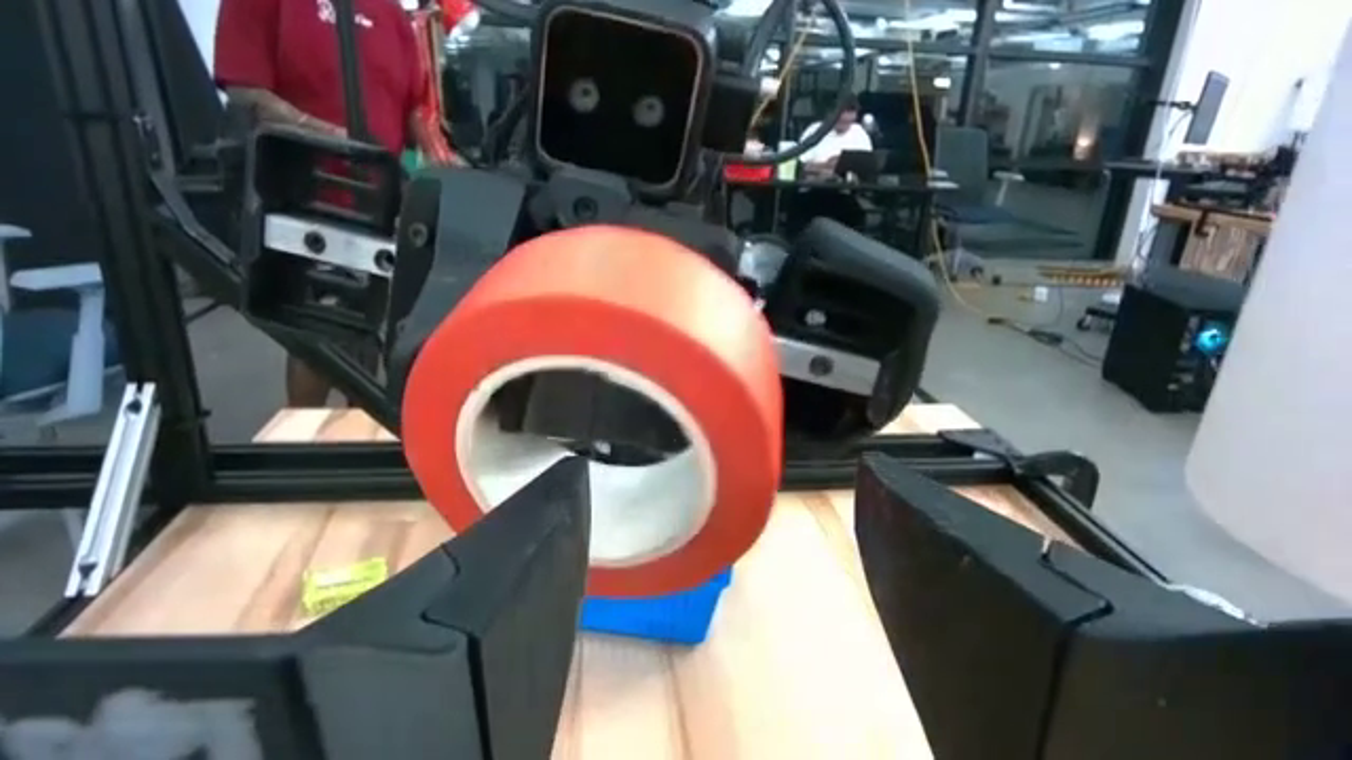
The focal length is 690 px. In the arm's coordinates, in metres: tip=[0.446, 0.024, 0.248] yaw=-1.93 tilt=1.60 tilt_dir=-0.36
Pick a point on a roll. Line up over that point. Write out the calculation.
Roll: at (603, 402)
Going straight down, the gripper lands at: (738, 493)
Error right in the picture ≈ -0.023 m
Error up in the picture ≈ 0.012 m
Picture right, in the arm's axes = (cos(yaw), sin(yaw)) = (cos(-1.93), sin(-1.93)) = (-0.352, -0.936)
Picture up, in the arm's axes = (-sin(yaw), cos(yaw)) = (0.936, -0.352)
Move = error right × picture right + error up × picture up = -0.023 × (-0.352, -0.936) + 0.012 × (0.936, -0.352) = (0.019, 0.017) m
New position = tip + move = (0.446, 0.024) + (0.019, 0.017) = (0.465, 0.041) m
Length of the move = √(0.019² + 0.017²) = 0.025 m
Lined up before moving (within 0.02 m)? 0.025 ≥ 0.02, so no
